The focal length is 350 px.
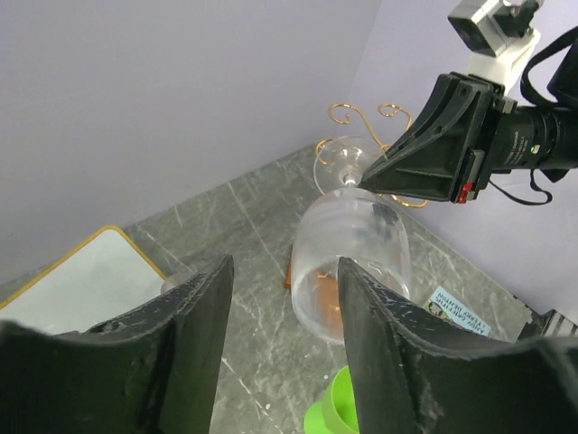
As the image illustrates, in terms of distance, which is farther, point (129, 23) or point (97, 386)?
point (129, 23)

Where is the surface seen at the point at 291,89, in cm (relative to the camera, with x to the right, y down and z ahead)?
(0.7, -30.0, 81.3)

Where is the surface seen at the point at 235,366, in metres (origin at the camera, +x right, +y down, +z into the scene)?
(-0.089, 0.247, 0.592)

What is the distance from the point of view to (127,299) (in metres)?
0.55

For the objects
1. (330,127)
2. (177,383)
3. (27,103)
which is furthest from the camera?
(330,127)

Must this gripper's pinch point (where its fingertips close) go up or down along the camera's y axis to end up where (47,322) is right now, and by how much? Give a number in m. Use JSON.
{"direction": "down", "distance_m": 0.120}

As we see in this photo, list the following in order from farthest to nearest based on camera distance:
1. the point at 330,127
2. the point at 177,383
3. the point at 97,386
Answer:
the point at 330,127
the point at 177,383
the point at 97,386

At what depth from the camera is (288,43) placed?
0.71 m

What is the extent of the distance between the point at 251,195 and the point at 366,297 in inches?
30.77

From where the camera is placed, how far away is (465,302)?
0.78m

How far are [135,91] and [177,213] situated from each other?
0.984 ft

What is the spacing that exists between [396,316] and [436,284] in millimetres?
787

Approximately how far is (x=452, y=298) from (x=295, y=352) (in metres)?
0.37

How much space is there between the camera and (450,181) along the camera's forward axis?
0.30 m

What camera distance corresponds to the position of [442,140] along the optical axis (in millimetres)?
288

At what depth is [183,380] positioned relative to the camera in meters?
0.08

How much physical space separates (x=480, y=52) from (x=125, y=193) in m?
0.61

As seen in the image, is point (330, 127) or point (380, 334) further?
point (330, 127)

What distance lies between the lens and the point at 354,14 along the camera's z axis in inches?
30.66

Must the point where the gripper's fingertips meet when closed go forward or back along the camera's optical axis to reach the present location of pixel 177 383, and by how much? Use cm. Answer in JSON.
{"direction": "back", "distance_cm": 7.3}

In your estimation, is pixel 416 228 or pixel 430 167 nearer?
pixel 430 167

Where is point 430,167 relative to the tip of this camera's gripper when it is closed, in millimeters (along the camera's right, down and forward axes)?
(119, -62, 149)

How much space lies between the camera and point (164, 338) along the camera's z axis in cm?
7.0

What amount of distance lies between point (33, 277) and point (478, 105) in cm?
72.5

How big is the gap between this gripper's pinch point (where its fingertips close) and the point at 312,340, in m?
0.54

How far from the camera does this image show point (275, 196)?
88.2cm

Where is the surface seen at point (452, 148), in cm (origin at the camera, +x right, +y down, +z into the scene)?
(13.6, -5.8, 28.9)
